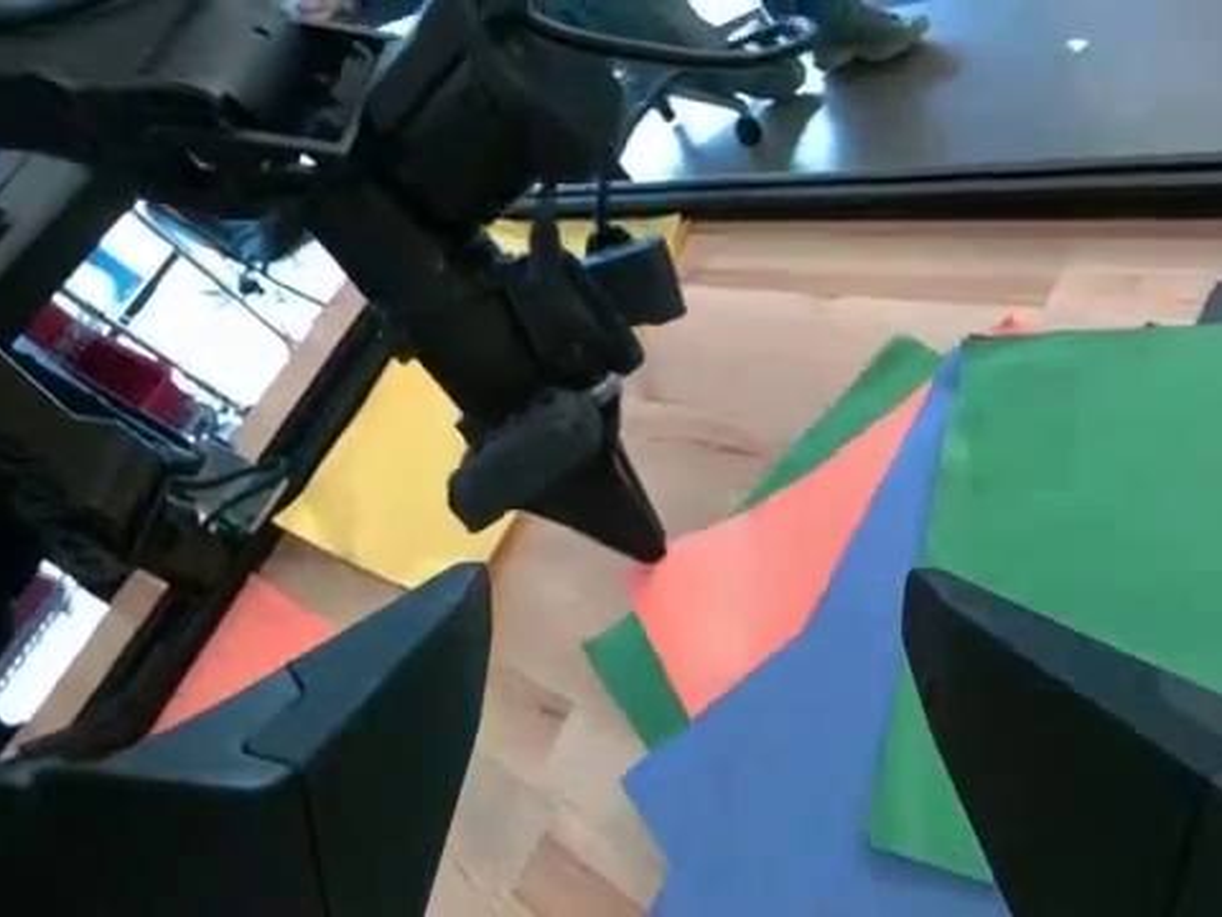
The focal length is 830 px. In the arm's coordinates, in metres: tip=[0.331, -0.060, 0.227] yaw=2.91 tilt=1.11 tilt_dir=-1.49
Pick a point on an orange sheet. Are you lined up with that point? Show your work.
Orange sheet: pixel (793, 592)
Spot straight below the gripper: (1043, 887)
Offset right in the image: about -0.070 m
Offset up in the image: about 0.127 m
Image right, in the arm's axes = (cos(yaw), sin(yaw)) = (cos(2.91), sin(2.91)) = (-0.973, 0.230)
Image up, in the arm's axes = (-sin(yaw), cos(yaw)) = (-0.230, -0.973)
Move = offset right * image right + offset up * image up = -0.070 * (-0.973, 0.230) + 0.127 * (-0.230, -0.973) = (0.039, -0.140) m
New position = tip + move = (0.331, -0.060) + (0.039, -0.140) = (0.370, -0.200) m
Length of the move = sqrt(0.039^2 + (-0.140)^2) = 0.145 m
Lined up (within 0.02 m)? 0.145 >= 0.02, so no
